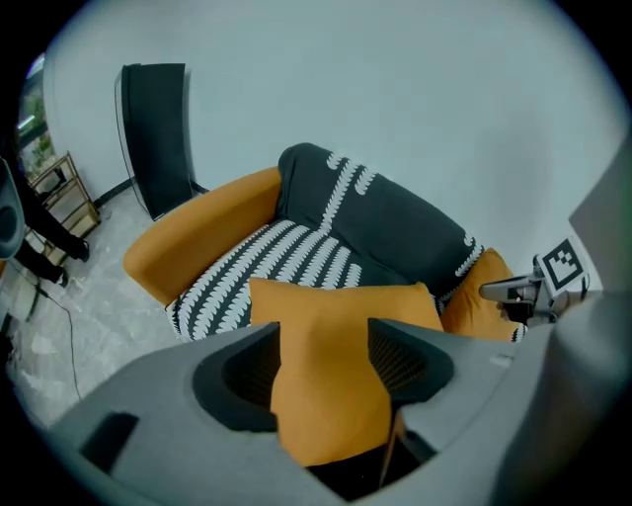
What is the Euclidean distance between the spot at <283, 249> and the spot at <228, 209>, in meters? about 0.215 meters
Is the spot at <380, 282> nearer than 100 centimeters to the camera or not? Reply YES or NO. YES
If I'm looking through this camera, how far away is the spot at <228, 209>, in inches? about 14.8 inches
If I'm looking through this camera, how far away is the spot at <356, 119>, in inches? about 15.8 inches
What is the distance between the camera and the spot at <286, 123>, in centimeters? about 49.1 centimeters
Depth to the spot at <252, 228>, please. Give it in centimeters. about 51.5 centimeters
